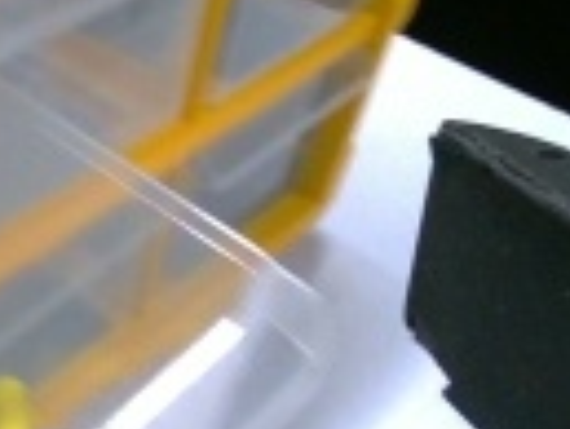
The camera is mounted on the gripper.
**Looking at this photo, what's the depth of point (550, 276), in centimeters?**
In camera coordinates, point (550, 276) has a depth of 10 cm.

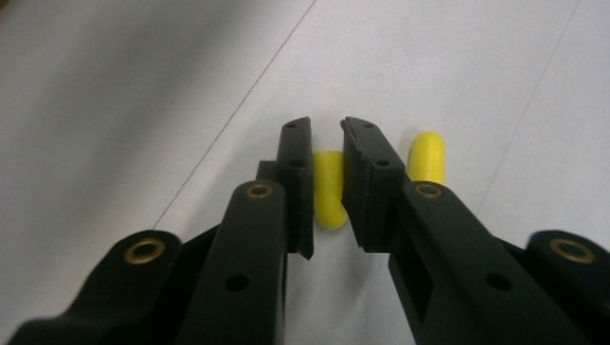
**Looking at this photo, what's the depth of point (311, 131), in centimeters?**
In camera coordinates, point (311, 131) has a depth of 10 cm.

